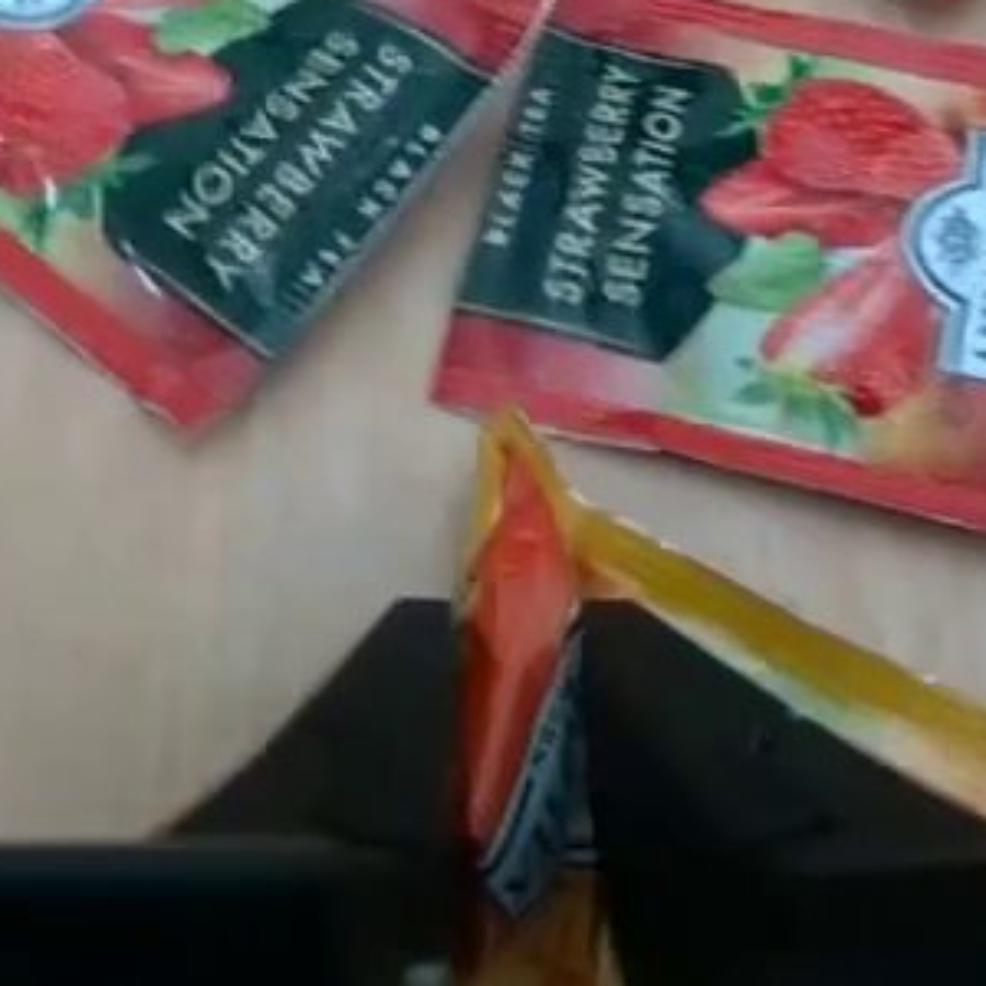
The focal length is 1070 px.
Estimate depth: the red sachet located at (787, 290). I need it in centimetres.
10.2 cm
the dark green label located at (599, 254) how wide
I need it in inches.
0.9 in
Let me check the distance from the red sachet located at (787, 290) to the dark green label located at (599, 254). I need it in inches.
0.7 in
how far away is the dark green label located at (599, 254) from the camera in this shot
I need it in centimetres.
10.3 cm
